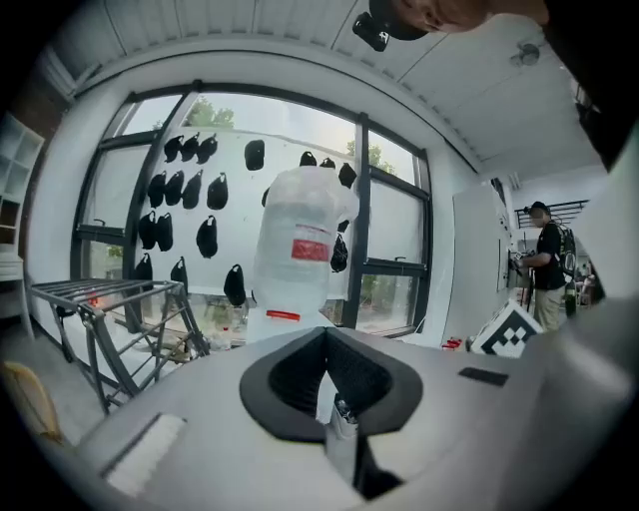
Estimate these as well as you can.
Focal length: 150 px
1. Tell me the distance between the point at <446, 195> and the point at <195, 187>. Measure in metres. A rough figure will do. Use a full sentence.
The point at <195, 187> lies at a distance from the point at <446, 195> of about 2.10 m.
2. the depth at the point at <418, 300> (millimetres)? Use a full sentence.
Along the camera's viewing axis, the point at <418, 300> is 1431 mm out.
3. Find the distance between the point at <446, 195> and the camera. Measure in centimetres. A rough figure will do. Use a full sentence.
The distance between the lens and the point at <446, 195> is 116 cm.
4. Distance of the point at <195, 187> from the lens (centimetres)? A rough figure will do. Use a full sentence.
The point at <195, 187> appears at a camera distance of 78 cm.
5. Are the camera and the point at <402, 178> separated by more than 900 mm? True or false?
True
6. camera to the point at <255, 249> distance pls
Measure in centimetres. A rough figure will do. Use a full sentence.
The distance between the lens and the point at <255, 249> is 93 cm.
